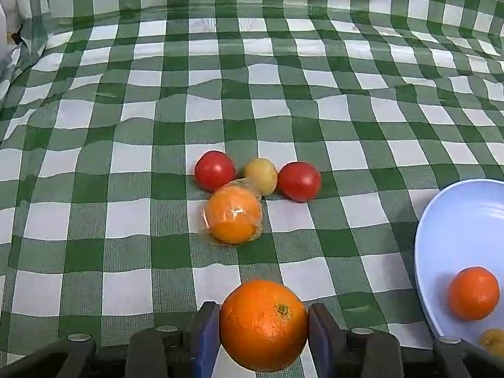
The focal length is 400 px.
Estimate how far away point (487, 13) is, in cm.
51.4
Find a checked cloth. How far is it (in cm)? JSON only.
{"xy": [408, 25], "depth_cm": 51.8}
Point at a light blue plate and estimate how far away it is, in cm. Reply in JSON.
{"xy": [495, 226], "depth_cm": 31.1}
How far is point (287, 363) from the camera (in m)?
0.13
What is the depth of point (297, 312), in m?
0.14
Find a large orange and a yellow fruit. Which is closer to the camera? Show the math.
Large orange: at (233, 211), depth ≈ 26.2 cm
Yellow fruit: at (260, 172), depth ≈ 30.6 cm
Comparison: 26.2 < 30.6
Closer to the camera: large orange
